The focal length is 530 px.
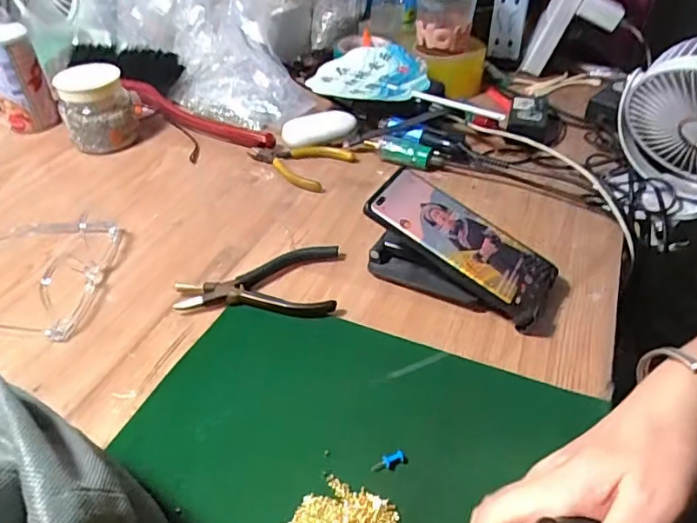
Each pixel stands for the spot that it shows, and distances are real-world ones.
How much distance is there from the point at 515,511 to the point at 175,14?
74.7 centimetres

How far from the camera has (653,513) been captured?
0.223 m

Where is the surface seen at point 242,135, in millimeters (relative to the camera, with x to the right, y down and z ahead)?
(-129, -153, 644)

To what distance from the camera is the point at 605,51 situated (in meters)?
0.841

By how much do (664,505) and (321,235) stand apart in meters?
0.359

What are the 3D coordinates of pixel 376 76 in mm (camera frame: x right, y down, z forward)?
(36, -239, 686)

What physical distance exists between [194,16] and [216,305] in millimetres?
479

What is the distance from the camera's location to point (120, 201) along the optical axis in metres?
0.586

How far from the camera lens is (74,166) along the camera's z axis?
2.113 ft

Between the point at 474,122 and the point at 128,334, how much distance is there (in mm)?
438

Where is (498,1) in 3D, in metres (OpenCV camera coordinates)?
(0.214, -0.372, 0.759)

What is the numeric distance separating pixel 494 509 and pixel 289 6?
77.2 centimetres

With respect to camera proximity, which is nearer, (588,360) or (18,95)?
(588,360)

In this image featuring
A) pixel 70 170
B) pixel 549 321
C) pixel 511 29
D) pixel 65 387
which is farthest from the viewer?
pixel 511 29

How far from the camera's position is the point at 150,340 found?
1.411 feet

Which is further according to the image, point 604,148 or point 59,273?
point 604,148

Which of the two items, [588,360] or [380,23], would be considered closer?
[588,360]

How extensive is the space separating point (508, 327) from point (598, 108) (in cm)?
40.3

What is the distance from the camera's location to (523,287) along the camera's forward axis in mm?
428

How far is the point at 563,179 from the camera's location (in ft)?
1.905

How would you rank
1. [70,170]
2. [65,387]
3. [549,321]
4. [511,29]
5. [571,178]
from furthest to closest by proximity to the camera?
[511,29] > [70,170] > [571,178] > [549,321] > [65,387]

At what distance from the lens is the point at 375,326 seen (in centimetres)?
43.1

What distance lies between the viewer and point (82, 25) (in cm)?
83.6
